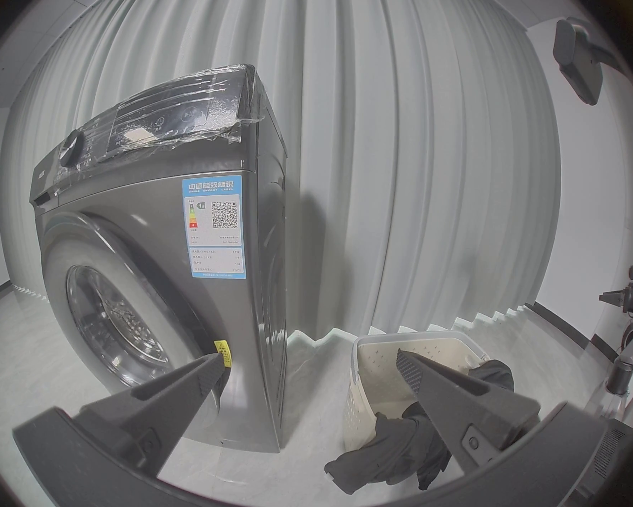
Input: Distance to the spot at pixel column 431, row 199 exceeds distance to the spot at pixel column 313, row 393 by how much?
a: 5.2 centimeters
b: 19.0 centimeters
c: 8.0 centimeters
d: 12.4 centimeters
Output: b
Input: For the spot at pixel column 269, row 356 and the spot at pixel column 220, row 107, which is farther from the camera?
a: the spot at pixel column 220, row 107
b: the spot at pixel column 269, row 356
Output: b
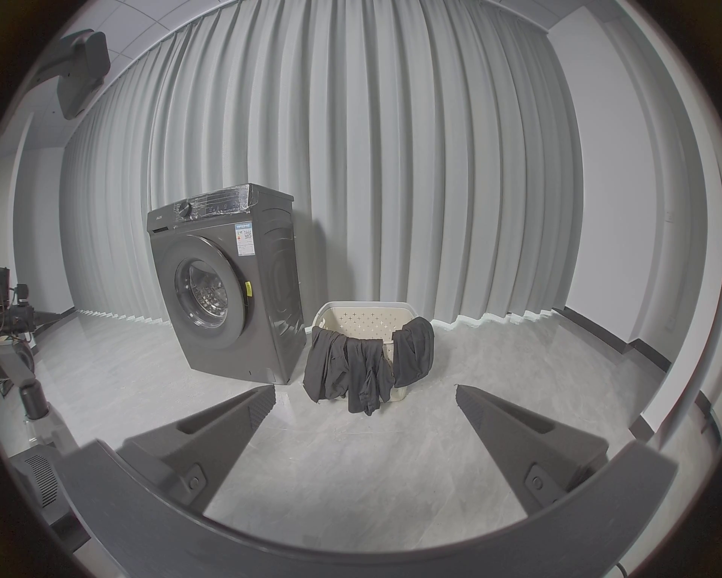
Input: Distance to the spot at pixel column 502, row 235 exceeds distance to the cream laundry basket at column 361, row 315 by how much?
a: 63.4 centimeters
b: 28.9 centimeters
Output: b
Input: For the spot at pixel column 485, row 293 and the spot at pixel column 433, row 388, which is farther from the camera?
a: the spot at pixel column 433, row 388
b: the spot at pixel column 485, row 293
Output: b
